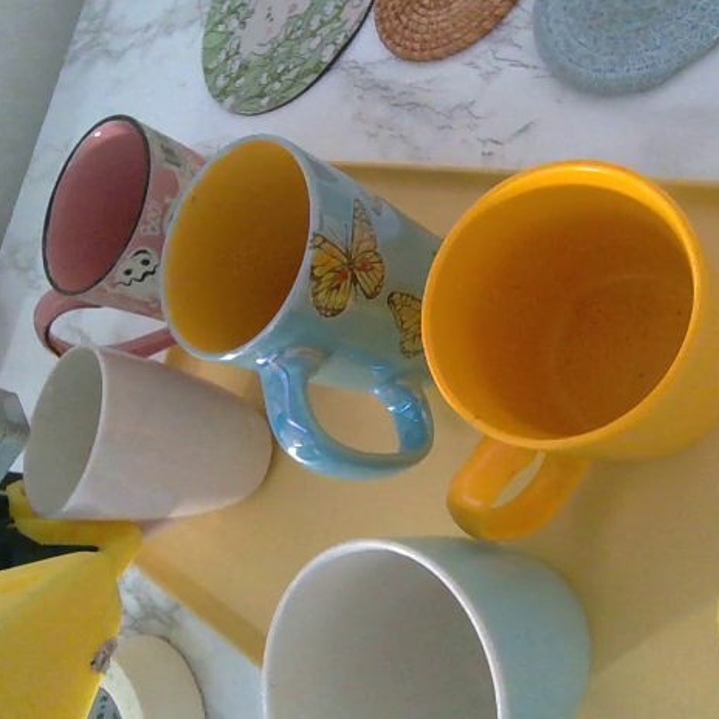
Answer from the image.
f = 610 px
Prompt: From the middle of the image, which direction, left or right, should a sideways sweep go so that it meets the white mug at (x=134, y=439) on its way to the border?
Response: left

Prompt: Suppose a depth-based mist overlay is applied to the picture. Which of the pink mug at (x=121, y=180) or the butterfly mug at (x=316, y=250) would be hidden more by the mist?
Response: the pink mug

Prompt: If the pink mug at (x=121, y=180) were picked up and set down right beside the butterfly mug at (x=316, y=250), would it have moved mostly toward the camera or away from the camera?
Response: toward the camera

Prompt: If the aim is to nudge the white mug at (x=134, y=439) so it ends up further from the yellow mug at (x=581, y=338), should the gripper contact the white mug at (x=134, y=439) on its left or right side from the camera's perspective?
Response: right

